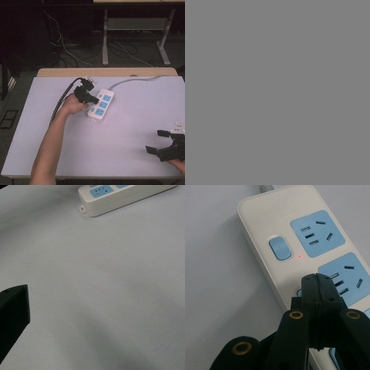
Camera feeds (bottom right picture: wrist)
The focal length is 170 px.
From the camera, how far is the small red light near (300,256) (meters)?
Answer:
approx. 0.120 m
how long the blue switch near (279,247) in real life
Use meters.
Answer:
approx. 0.018 m
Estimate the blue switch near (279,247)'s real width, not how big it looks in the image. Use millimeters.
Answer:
approx. 12 mm
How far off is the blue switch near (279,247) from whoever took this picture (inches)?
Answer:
approx. 4.7 in
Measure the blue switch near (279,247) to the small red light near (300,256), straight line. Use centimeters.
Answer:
approx. 1.6 cm
